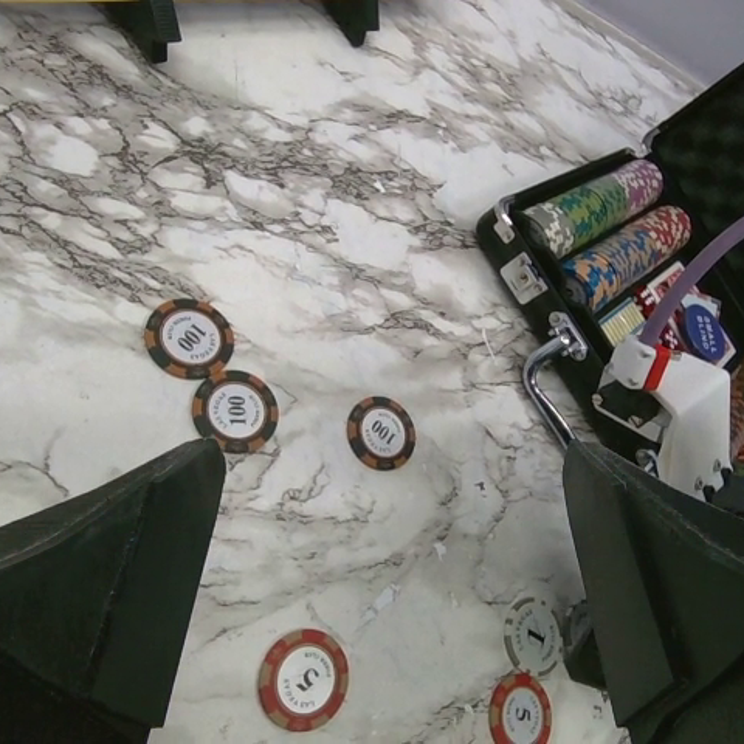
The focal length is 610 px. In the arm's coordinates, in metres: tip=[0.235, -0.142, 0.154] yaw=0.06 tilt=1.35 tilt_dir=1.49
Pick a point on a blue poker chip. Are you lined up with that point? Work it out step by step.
Blue poker chip: pixel (701, 329)
Spot straight below the gripper: (221, 544)
Gap right in the image ≈ 0.332 m
Gap up in the image ≈ 0.186 m
Image right, in the arm's axes = (cos(yaw), sin(yaw)) = (cos(0.06), sin(0.06)) = (0.998, 0.060)
Image up, in the arm's axes = (-sin(yaw), cos(yaw)) = (-0.060, 0.998)
Move = gap right × image right + gap up × image up = 0.332 × (0.998, 0.060) + 0.186 × (-0.060, 0.998) = (0.320, 0.206) m
Target = tip + move = (0.235, -0.142) + (0.320, 0.206) = (0.555, 0.064) m
Length of the move = √(0.320² + 0.206²) = 0.381 m
Lined up (within 0.02 m)? 0.381 ≥ 0.02, so no
